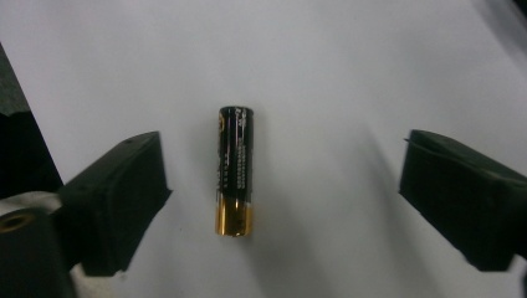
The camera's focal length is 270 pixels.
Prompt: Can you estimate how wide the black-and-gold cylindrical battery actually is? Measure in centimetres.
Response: 1.2

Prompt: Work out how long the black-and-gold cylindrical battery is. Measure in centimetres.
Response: 5.0

